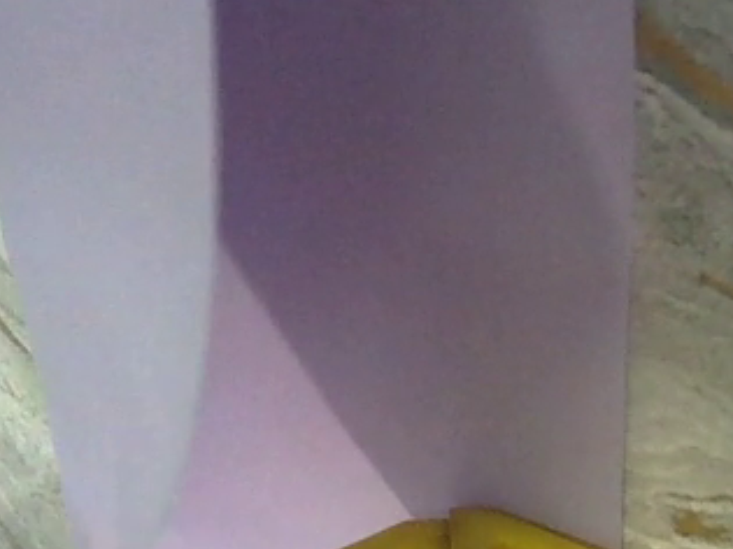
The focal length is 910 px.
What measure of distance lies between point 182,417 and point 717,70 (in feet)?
0.293

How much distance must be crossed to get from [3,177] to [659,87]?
0.110 metres

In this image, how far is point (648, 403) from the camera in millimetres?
74

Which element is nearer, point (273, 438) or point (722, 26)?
point (722, 26)

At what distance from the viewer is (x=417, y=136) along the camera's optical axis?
0.266 feet

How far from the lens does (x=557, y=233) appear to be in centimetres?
7.4

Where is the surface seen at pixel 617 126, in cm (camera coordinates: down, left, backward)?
(-1.1, -1.9, -6.8)

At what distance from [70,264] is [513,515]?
7.8 cm

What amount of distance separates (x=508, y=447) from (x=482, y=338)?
1.1 centimetres

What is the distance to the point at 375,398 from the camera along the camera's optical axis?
0.098 metres

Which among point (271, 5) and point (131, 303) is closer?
point (271, 5)

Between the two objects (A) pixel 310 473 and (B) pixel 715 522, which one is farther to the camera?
(A) pixel 310 473

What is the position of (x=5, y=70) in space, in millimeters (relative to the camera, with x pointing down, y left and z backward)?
(-29, 51, -131)

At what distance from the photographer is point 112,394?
0.140 metres

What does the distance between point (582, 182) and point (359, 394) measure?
39 millimetres

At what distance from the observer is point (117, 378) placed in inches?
5.42

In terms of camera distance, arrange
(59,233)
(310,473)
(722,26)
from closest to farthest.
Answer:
(722,26)
(310,473)
(59,233)

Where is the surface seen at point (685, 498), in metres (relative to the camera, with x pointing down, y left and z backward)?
(0.019, -0.027, -0.075)

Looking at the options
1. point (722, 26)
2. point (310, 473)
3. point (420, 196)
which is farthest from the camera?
point (310, 473)

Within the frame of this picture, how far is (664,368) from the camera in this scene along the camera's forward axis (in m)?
0.072

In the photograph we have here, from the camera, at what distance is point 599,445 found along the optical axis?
0.259 feet

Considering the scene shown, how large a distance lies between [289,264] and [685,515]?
0.157 feet

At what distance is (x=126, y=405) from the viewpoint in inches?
5.45
